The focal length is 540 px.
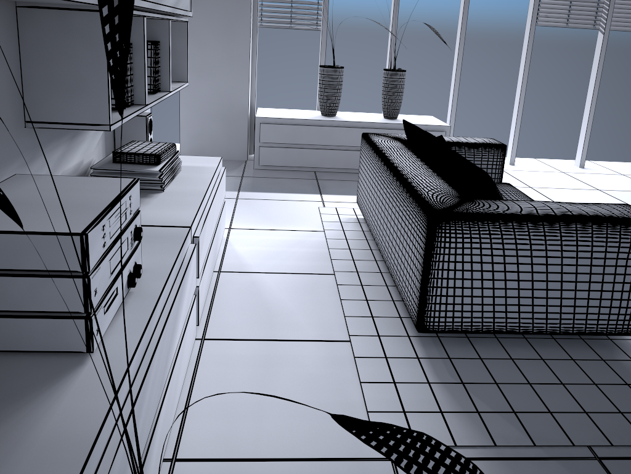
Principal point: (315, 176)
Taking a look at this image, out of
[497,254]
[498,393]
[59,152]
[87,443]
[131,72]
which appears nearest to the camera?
[87,443]

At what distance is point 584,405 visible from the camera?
1.80 metres

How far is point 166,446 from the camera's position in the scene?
57.5 inches

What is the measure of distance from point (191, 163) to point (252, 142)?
2.33 metres

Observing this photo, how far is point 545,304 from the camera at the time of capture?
206 cm

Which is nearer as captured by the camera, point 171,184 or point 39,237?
point 39,237

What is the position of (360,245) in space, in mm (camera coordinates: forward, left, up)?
(3061, -252, -391)

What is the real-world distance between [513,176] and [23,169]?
415 cm

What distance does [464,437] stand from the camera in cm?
162

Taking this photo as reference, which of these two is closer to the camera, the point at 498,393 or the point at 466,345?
the point at 498,393

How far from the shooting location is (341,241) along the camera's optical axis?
312 cm

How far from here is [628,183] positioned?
193 inches

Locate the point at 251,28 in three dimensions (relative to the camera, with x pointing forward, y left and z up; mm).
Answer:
(4793, 563, 1308)

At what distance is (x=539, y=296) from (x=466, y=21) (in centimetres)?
356

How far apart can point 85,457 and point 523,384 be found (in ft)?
4.95

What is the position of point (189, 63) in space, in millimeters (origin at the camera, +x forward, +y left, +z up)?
(4685, 1087, 970)

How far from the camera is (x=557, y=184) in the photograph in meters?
4.74

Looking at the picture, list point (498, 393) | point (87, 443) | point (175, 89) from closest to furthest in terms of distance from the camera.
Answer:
point (87, 443) < point (498, 393) < point (175, 89)

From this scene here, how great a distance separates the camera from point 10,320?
1117mm

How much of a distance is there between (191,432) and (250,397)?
0.75 feet

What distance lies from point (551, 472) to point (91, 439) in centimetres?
125

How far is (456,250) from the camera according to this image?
1973mm
